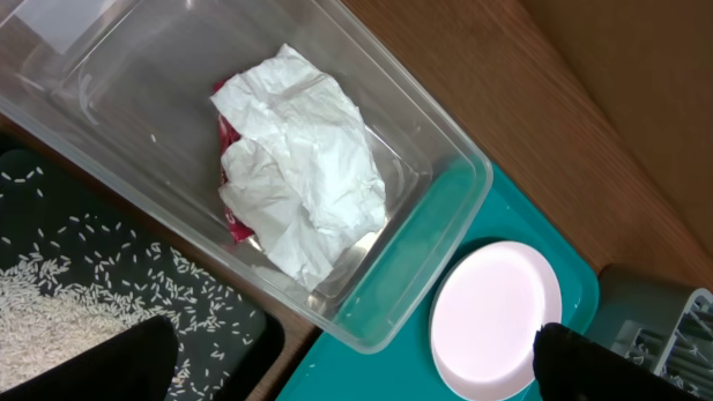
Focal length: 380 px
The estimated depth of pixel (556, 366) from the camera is 8.5 cm.
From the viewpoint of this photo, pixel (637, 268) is 49.5 cm away.
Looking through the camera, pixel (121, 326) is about 30.7 cm away.
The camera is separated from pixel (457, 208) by 33.0 cm.
